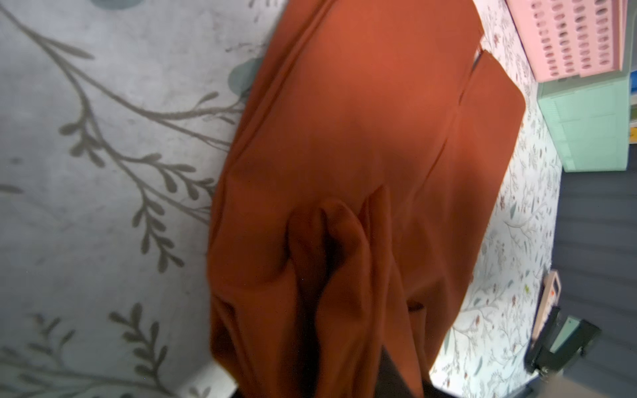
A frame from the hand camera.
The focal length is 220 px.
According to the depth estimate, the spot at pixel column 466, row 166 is 203 mm from the camera.
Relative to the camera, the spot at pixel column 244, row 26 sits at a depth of 91 mm.
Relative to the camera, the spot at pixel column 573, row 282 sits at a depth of 496 mm.
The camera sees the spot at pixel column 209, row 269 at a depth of 83 mm.
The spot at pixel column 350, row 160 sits 118 mm from the camera.
